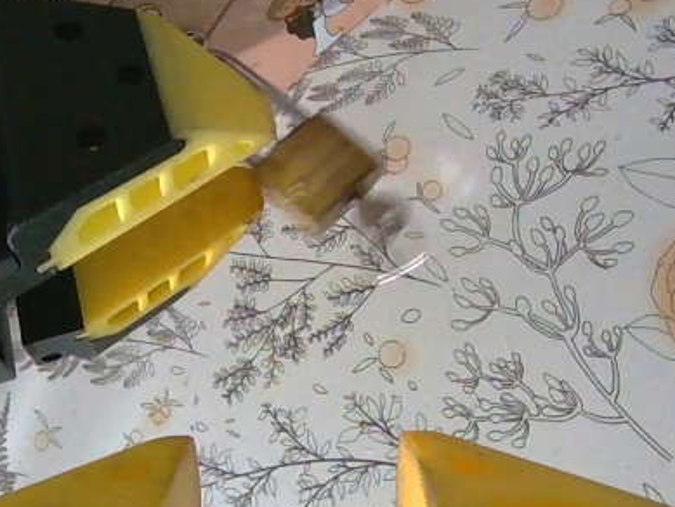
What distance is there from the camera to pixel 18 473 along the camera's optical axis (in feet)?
0.931

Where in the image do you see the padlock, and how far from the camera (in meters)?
(318, 167), 0.184 meters

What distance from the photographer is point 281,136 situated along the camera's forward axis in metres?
0.255

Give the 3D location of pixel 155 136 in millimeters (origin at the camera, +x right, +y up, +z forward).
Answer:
(-38, 25, 139)

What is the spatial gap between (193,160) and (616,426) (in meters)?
0.134

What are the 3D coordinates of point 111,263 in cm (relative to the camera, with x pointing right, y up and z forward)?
(-6.0, -0.3, 17.6)

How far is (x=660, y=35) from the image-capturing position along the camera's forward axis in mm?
204

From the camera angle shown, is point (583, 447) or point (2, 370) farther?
point (583, 447)

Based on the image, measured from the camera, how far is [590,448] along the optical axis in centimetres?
19.3

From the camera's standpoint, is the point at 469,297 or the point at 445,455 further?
the point at 469,297

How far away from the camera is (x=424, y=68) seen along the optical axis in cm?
23.6

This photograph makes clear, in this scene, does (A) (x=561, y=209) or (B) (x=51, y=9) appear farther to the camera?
(A) (x=561, y=209)

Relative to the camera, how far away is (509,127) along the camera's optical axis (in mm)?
219

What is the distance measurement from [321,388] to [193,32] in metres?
0.126

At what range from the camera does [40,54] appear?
140 mm

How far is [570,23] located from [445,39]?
0.041 m

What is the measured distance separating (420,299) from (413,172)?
4.3 cm

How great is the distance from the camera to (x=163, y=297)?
0.622ft
